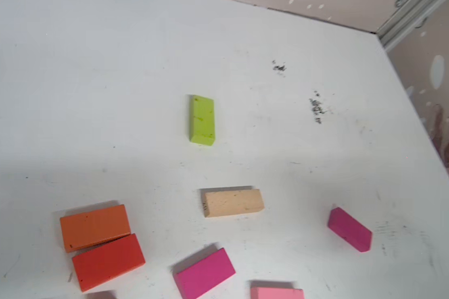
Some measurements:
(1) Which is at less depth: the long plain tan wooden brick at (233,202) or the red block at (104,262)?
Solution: The red block is closer.
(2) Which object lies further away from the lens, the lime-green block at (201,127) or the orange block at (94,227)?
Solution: My answer is the lime-green block.
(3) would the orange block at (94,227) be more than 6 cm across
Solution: no
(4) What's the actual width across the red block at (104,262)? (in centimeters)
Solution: roughly 3.0 cm
